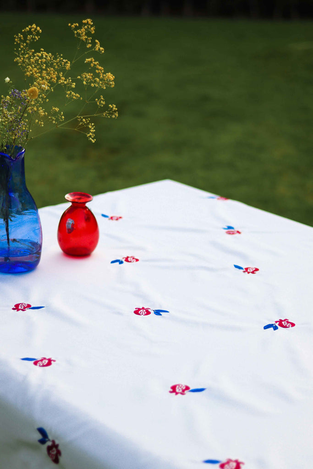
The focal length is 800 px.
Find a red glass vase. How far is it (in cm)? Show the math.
Pixel: (78, 226)
Endpoints: (77, 255), (78, 192)
Apparent size = sqrt((78 - 77)**2 + (255 - 192)**2) = 63 px
Physical size ~ 11.3 cm
Distance = focal length * physical size / apparent size = 800 * 11.3 / 63 = 143.5 cm
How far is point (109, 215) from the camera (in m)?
1.692
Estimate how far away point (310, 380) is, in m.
1.150
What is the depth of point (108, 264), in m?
1.450
